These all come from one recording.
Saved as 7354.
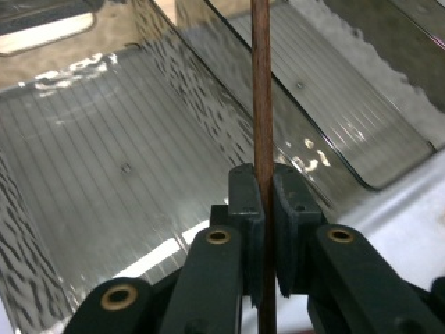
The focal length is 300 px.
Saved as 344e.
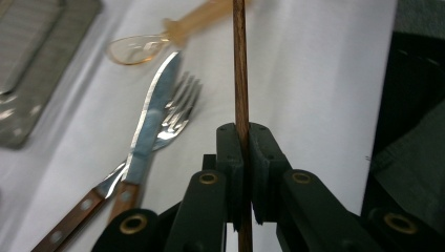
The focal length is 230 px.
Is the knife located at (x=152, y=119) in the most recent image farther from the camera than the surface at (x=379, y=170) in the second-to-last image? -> Nope.
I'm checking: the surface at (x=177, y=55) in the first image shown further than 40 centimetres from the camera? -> Nope.
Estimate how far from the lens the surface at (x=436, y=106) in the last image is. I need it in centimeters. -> 22.3 centimetres.
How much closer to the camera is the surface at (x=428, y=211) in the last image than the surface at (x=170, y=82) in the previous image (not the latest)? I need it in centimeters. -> 8.1 centimetres.
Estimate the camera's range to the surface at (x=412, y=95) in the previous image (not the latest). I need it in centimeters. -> 27.5 centimetres.
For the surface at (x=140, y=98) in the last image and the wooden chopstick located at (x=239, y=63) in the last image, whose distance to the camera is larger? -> The surface at (x=140, y=98) in the last image.
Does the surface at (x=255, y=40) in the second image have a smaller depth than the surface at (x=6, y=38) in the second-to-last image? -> Yep.
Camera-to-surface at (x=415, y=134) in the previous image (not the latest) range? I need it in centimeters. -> 28.5 centimetres.
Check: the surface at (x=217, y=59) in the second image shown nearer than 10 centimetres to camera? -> Nope.
